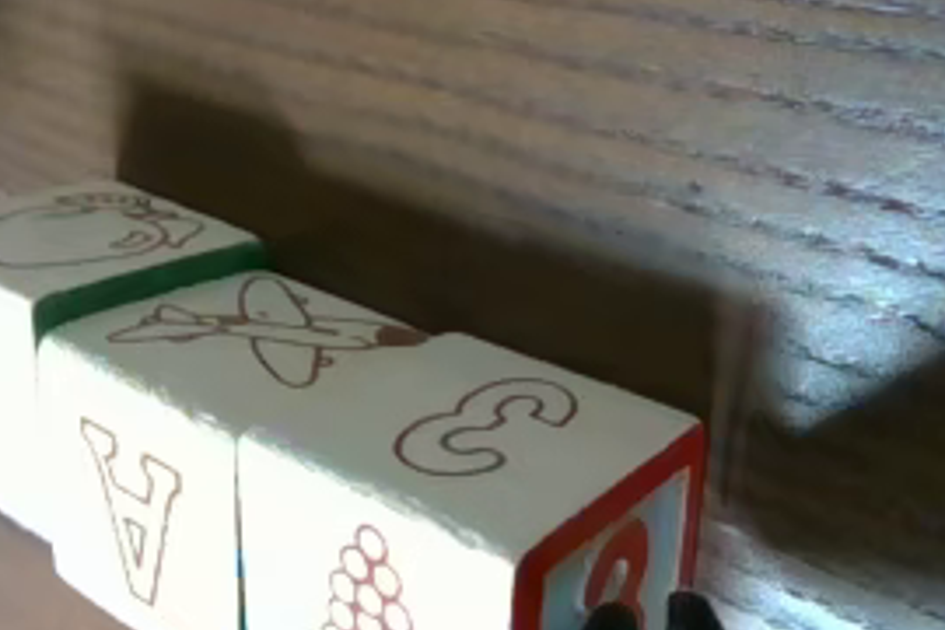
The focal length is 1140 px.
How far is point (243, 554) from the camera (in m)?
0.100
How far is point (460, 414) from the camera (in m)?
0.102
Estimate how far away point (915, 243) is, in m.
0.090
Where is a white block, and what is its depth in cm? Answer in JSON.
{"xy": [239, 351], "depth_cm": 11.1}
